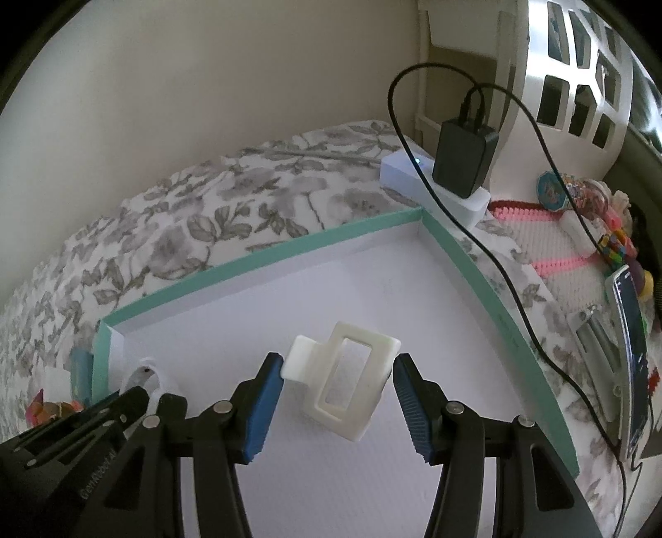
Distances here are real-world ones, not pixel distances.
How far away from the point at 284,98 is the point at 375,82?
6.52 inches

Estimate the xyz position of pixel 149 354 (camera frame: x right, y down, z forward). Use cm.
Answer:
(-15.0, 5.1, 16.1)

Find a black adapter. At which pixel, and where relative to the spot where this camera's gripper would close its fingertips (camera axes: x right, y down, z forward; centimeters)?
(464, 157), offset (10.4, -14.6, 3.9)

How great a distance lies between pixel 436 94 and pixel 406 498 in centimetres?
55.0

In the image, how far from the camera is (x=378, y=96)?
36.4 centimetres

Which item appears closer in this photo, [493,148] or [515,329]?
[515,329]

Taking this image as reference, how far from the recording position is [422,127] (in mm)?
405

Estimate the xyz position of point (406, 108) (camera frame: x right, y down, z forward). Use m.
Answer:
(0.140, -0.360, 0.392)

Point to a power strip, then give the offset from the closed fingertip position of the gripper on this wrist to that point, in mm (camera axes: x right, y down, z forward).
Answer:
(435, 186), offset (91, -135, 81)

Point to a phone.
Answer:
[629, 352]

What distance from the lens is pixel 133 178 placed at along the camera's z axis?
0.327 metres

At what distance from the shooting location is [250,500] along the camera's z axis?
10.7 centimetres

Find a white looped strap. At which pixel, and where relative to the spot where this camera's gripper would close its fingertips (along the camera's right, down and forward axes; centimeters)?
(143, 371), offset (-13.4, 1.8, 0.4)

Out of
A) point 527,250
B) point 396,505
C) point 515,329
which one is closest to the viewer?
point 396,505

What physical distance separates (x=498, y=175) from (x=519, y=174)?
39mm

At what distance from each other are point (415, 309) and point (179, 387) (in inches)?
6.91

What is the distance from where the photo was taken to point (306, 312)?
0.572 feet

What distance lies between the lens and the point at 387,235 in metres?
0.196

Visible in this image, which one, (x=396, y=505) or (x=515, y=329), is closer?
(x=396, y=505)

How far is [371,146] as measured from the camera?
12.37 inches

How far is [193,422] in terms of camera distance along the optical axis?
6.9 cm
